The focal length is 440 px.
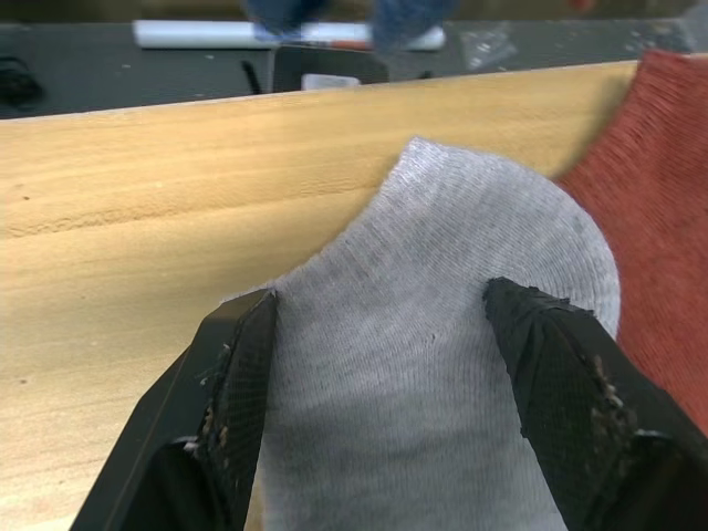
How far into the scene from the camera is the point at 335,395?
0.096 meters

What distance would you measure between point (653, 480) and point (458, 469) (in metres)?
0.045

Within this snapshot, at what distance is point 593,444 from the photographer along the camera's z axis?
0.063m

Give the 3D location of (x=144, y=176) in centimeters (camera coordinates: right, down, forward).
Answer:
(-5.3, -2.2, 11.2)

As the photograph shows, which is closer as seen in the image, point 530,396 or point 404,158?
point 530,396

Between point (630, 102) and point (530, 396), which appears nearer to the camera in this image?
point (530, 396)

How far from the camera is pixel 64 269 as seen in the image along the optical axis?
0.340ft

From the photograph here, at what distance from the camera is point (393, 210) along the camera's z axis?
0.360 feet

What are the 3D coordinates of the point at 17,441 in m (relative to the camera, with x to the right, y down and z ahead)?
(-0.070, 0.038, 0.092)

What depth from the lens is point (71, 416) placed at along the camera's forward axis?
94 mm

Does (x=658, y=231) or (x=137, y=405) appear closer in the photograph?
(x=137, y=405)

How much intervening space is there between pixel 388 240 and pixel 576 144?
0.066 meters

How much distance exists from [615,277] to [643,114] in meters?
0.054

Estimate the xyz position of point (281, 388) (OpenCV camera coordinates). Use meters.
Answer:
(-0.015, 0.028, 0.097)

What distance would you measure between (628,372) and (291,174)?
86mm

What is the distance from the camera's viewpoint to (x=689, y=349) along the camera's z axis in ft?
0.351

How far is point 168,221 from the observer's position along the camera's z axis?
0.109 meters

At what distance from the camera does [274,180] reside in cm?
11.4

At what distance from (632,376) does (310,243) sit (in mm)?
73

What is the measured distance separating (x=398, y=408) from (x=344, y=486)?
2.0 centimetres

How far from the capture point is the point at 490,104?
126mm
